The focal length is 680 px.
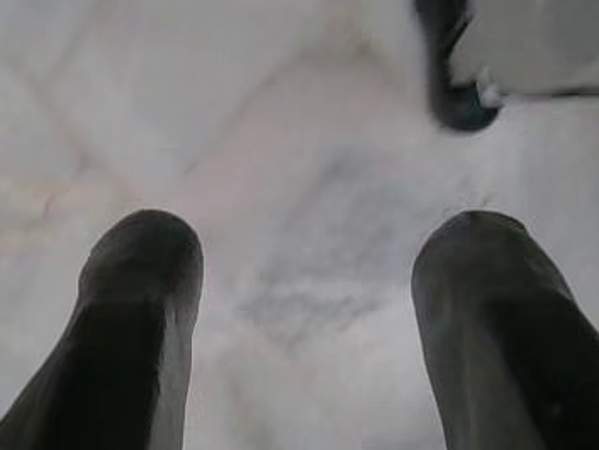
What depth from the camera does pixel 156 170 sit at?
0.586 meters

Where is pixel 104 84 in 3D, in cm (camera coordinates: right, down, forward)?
(-16.6, -11.9, 56.4)

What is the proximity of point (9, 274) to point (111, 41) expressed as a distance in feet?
0.794

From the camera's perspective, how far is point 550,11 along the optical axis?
25.4 centimetres

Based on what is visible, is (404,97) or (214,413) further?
(214,413)

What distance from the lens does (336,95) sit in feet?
1.845

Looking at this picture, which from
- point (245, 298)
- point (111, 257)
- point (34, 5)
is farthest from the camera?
point (245, 298)

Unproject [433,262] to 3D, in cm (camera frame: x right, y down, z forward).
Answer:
(1.9, 0.5, 9.7)

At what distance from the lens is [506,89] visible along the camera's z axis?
1.108 ft

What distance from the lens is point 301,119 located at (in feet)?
1.867

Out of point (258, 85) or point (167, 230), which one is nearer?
point (167, 230)

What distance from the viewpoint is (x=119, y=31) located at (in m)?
0.550

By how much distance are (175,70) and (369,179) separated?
0.614 ft

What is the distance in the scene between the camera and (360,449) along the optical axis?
0.666 m

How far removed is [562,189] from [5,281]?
51.2 centimetres

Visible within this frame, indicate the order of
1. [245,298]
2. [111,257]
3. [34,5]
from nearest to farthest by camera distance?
[111,257] < [34,5] < [245,298]

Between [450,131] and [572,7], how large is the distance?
33.7cm

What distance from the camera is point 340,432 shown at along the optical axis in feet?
2.168

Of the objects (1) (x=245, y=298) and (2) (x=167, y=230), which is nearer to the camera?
(2) (x=167, y=230)

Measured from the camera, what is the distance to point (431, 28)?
0.540m

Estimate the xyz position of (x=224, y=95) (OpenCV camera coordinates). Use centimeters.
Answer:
(-6.4, -10.7, 56.4)

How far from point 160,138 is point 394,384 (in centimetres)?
31.5

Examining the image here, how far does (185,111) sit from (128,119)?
0.051 meters
